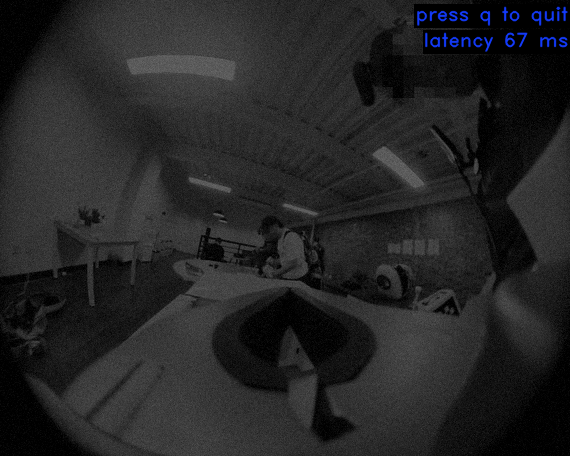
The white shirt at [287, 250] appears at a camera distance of four feet.
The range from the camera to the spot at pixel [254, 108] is five feet.
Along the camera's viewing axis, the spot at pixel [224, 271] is five feet out.
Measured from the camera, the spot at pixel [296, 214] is seventeen feet away.
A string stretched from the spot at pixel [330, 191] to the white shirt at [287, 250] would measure nine feet.
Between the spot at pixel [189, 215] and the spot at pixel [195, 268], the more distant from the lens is the spot at pixel [189, 215].
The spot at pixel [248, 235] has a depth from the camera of seventeen feet.
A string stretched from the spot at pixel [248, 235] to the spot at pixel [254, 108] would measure fourteen feet.
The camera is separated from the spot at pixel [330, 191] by twelve feet.
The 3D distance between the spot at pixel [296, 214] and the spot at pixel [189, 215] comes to fourteen feet.
